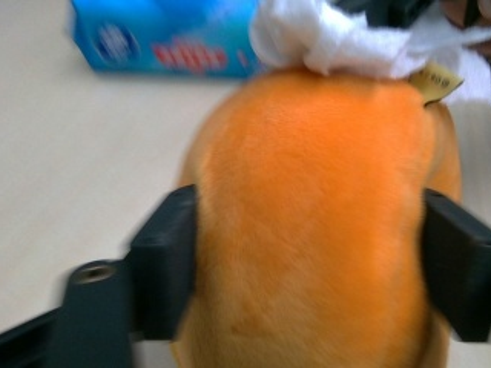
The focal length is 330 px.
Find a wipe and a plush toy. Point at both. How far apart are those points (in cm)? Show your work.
Wipe: pixel (303, 34), depth ~ 9.9 cm
Plush toy: pixel (321, 151), depth ~ 9.6 cm
Offset in the image plane ~ 3.5 cm
Depth offset = 9.9 - 9.6 = 0.3 cm
Distance = sqrt(offset in the image plane**2 + depth offset**2) = sqrt(3.5**2 + 0.3**2) = 3.5 cm
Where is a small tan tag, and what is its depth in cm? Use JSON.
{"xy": [434, 80], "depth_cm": 11.7}
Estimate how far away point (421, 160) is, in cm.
9.4
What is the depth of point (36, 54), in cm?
32.3
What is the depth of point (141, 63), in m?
0.288
